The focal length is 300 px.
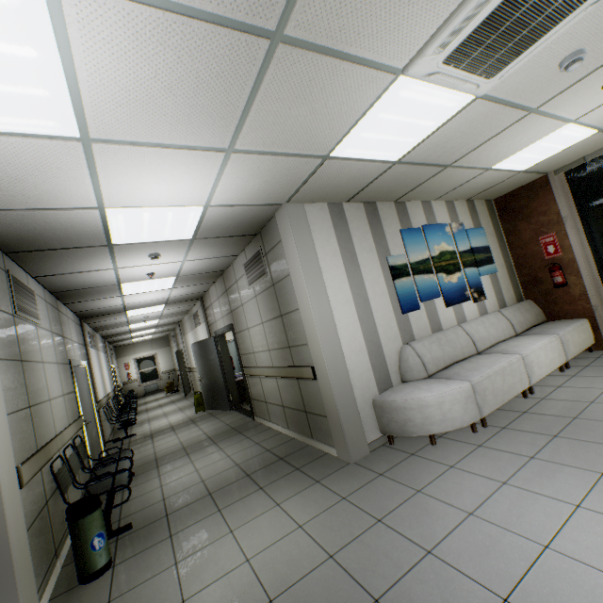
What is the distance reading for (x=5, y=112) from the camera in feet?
5.55

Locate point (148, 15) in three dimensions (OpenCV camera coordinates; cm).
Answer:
(-71, -133, 140)

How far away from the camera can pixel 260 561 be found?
2400mm

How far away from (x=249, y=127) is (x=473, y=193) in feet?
15.9

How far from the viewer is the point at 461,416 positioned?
3.44 meters

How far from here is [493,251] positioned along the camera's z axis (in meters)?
5.99

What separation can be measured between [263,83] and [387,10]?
80cm

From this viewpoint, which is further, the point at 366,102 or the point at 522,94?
the point at 522,94

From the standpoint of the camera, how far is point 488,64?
221cm

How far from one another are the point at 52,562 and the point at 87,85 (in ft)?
13.3

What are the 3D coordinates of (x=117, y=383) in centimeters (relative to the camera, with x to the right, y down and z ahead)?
(-877, 393, 1436)

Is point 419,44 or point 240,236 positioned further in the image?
point 240,236

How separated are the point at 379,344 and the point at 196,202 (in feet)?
9.55

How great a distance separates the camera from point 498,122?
10.5 ft

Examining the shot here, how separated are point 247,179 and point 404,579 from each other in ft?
11.2

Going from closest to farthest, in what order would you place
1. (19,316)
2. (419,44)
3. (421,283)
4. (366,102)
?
(419,44), (366,102), (19,316), (421,283)

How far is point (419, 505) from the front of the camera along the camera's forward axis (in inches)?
101

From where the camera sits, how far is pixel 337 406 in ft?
12.0

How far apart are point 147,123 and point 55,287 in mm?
4103

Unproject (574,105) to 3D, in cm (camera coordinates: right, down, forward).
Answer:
(294, -212, 325)

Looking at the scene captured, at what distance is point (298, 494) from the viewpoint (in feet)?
10.6

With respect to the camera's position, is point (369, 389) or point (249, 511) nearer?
point (249, 511)

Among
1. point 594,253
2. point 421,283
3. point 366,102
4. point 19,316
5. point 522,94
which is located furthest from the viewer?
point 594,253
